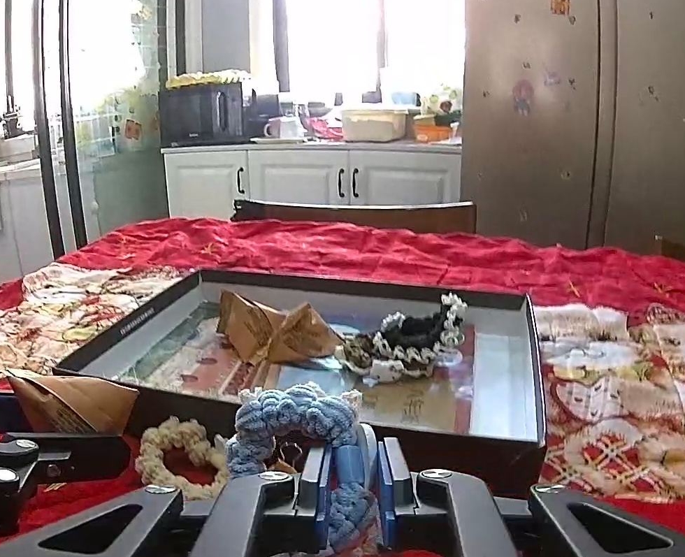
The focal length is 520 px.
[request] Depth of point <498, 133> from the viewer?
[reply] 143.2 centimetres
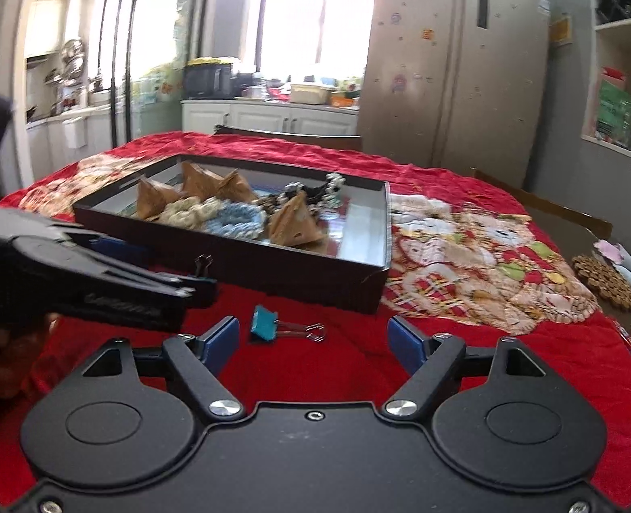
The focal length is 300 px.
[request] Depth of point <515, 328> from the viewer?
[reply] 21.1 centimetres
